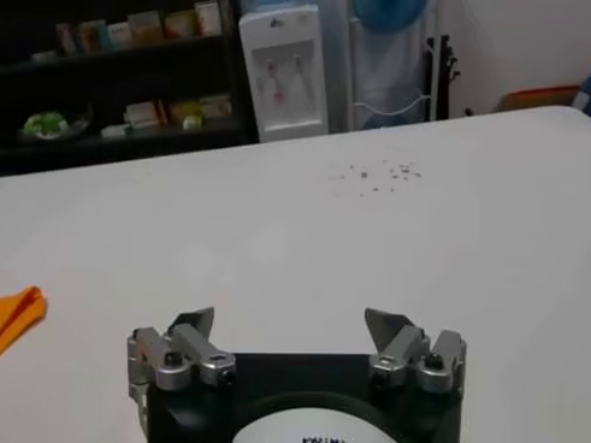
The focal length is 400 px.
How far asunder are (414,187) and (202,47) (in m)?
1.649

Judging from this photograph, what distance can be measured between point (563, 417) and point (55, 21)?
89.62 inches

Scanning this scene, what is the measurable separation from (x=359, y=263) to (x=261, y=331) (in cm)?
12.4

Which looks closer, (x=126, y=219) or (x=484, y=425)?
(x=484, y=425)

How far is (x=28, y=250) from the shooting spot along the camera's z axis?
50.6 centimetres

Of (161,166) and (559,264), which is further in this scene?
(161,166)

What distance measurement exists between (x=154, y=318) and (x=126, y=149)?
1.924m

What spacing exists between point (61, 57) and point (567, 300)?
204.3 cm

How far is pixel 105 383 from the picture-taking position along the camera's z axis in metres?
0.319

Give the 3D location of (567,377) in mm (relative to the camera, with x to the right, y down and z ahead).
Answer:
(187, 108, 282)

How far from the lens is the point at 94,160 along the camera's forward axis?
6.917ft

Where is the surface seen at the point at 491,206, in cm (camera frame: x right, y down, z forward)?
(22.0, -1.7, 45.6)

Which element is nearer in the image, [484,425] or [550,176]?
[484,425]

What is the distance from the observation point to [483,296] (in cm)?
35.0

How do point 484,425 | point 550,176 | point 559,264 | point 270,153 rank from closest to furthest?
point 484,425
point 559,264
point 550,176
point 270,153

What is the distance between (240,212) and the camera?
0.513m

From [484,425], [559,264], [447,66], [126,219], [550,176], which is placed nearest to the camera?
[484,425]

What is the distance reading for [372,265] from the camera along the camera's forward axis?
1.309ft

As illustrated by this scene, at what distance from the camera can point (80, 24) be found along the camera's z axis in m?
1.772

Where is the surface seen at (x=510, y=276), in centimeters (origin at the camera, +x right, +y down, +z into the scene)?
(19.3, 4.9, 36.5)

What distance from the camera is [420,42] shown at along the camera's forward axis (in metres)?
1.821

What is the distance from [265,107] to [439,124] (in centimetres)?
109.7

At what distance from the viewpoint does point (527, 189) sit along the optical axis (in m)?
0.474
